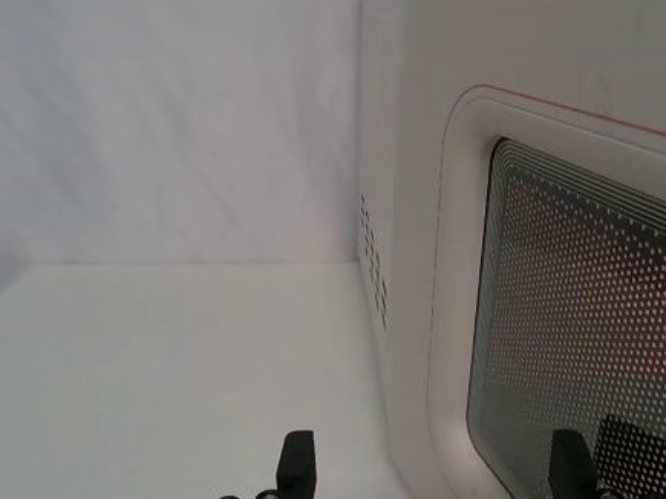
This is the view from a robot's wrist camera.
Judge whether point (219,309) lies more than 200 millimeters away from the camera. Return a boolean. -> True
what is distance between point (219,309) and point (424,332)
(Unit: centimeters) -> 27.0
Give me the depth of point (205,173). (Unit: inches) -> 21.8
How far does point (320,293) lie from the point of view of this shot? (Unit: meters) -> 0.524
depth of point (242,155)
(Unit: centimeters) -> 54.7
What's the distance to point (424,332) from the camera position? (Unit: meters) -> 0.260
